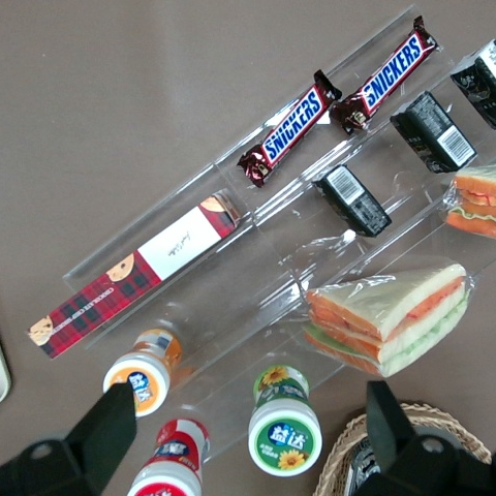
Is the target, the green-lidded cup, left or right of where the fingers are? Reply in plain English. Confirmed: right.
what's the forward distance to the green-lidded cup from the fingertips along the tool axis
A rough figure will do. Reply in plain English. Around 5in to go.
